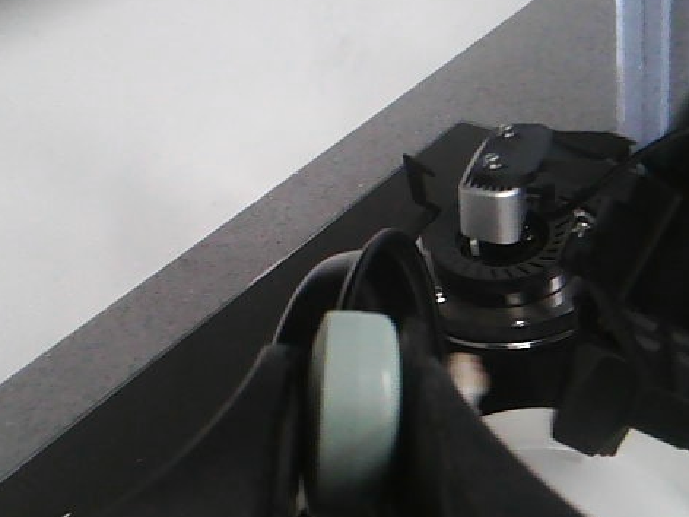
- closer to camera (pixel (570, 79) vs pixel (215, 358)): pixel (215, 358)
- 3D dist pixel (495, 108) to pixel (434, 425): 700 mm
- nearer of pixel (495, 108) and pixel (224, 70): pixel (224, 70)
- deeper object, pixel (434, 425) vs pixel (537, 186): pixel (537, 186)
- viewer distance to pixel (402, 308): 236 mm
